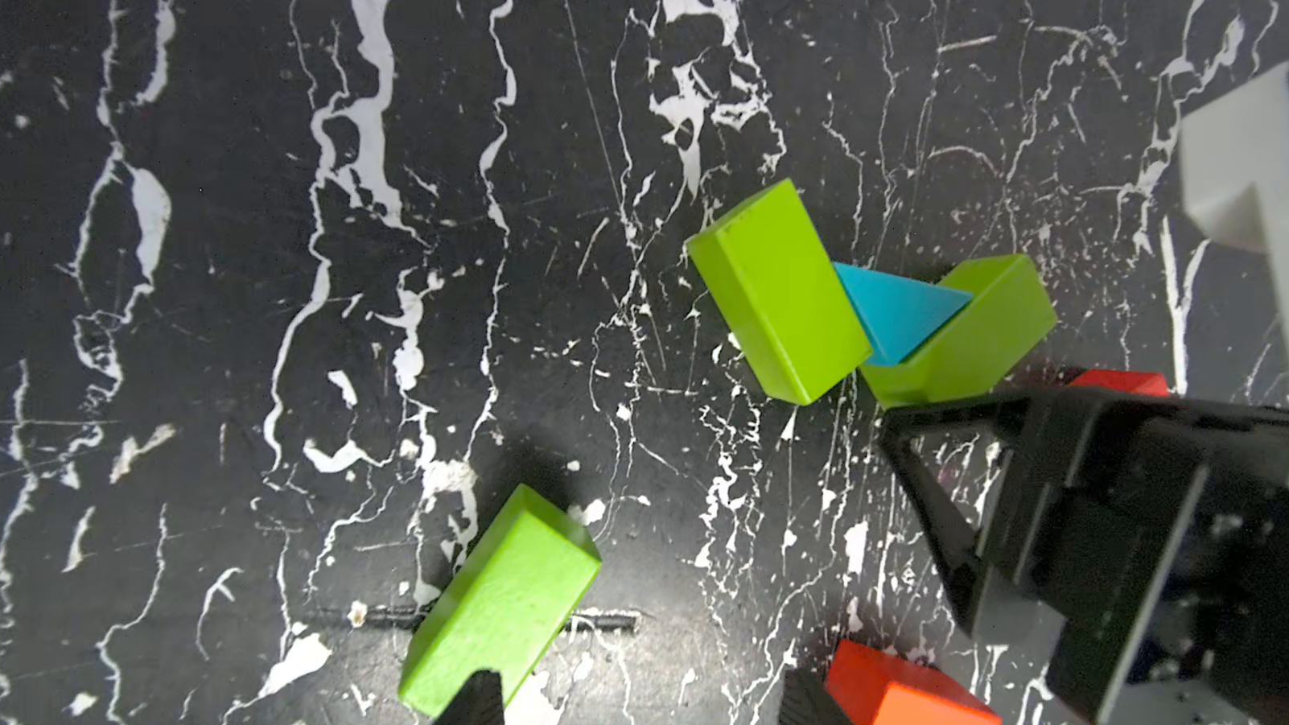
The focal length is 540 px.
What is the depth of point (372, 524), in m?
0.169
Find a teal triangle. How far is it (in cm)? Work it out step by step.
Pixel: (897, 312)
Edges: (882, 367), (903, 277)
Apparent size = √((903 - 882)² + (367 - 277)²) = 92 px
Real size ≈ 2.9 cm
Distance = focal length · real size / apparent size = 540 · 2.9 / 92 = 17.0 cm
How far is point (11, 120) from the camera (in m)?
0.137
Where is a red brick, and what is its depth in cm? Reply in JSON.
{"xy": [912, 713], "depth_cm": 19.5}
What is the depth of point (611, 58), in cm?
17.3
